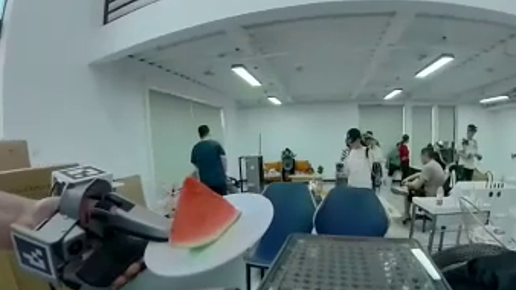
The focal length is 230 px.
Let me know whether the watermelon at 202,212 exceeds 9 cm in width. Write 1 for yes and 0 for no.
0
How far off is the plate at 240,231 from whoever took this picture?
23.0 cm
